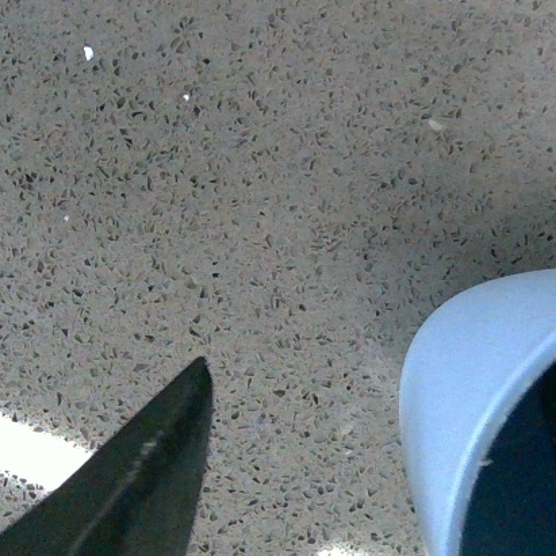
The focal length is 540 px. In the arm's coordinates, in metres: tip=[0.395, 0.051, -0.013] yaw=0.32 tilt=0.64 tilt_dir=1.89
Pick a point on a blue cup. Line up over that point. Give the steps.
Blue cup: pixel (498, 363)
Where the gripper would land: (346, 357)
Offset right in the picture: about 0.014 m
Offset up in the picture: about 0.005 m
Picture right, in the arm's axes = (cos(yaw), sin(yaw)) = (cos(0.32), sin(0.32)) = (0.949, 0.315)
Picture up, in the arm's axes = (-sin(yaw), cos(yaw)) = (-0.315, 0.949)
Move = offset right * picture right + offset up * picture up = 0.014 * (0.949, 0.315) + 0.005 * (-0.315, 0.949) = (0.012, 0.009) m
Goal = tip + move = (0.395, 0.051) + (0.012, 0.009) = (0.407, 0.060) m
Distance to move = sqrt(0.012^2 + 0.009^2) = 0.015 m
Lined up before moving (within 0.02 m)? 0.015 < 0.02, so yes
